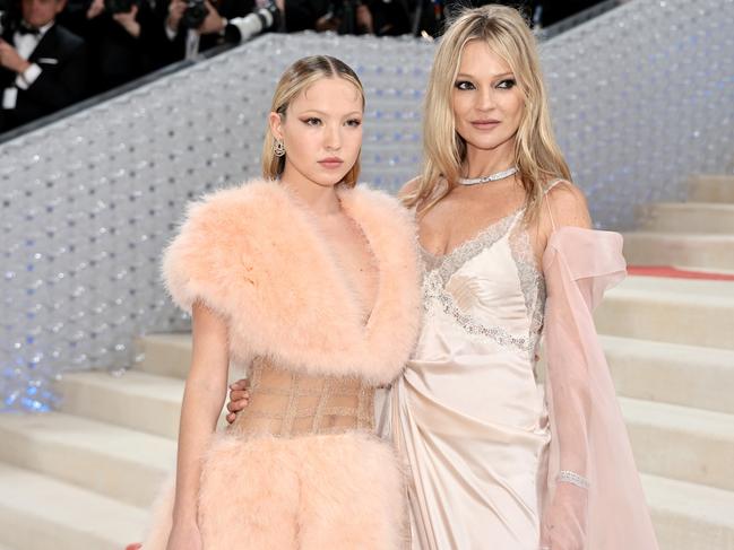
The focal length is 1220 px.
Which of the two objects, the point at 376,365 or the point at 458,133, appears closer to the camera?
the point at 376,365

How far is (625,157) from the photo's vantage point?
22.3ft

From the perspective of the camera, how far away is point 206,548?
2379 mm

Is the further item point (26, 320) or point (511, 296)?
point (26, 320)

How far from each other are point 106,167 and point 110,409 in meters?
1.20

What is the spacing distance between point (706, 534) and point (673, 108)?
379cm

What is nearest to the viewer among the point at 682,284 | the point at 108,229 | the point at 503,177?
the point at 503,177

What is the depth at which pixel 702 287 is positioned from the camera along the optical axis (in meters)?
5.09

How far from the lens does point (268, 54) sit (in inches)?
250

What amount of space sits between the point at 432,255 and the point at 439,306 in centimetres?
13

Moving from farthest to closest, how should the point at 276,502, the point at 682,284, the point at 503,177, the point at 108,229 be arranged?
the point at 108,229
the point at 682,284
the point at 503,177
the point at 276,502

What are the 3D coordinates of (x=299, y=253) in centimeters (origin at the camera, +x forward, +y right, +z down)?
(247, -14, -4)

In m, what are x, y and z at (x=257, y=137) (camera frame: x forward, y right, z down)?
(6.43, -0.58, -0.73)

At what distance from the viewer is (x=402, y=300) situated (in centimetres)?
259

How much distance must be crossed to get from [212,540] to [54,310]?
12.9 ft

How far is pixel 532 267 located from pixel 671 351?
210 centimetres

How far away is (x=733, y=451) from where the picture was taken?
388 centimetres

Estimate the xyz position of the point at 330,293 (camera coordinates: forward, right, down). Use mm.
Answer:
(2469, -73, 37)

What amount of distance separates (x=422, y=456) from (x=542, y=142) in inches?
30.1

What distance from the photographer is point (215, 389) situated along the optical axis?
2.46 m

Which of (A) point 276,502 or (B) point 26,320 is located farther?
(B) point 26,320

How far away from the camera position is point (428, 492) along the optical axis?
104 inches

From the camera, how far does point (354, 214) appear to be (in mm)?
2723
